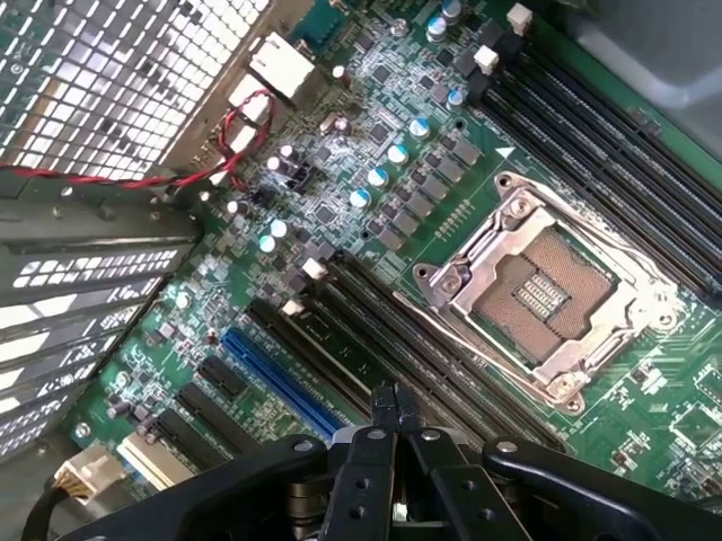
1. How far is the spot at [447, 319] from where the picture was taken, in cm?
20.9 cm
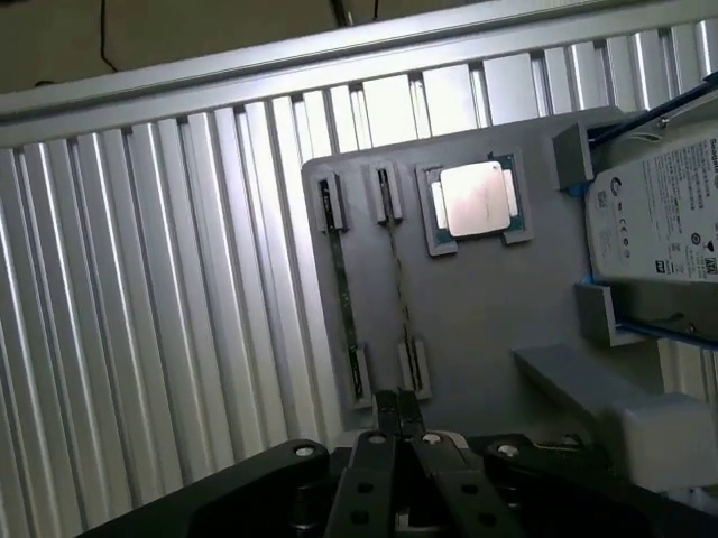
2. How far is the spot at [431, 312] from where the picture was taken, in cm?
28.6 cm
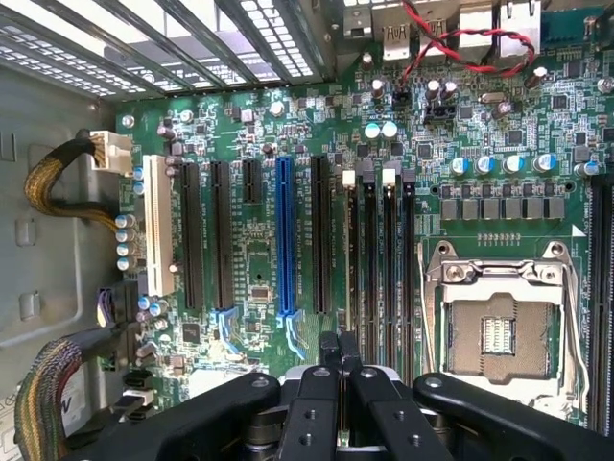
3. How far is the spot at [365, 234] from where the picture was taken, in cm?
21.3 cm
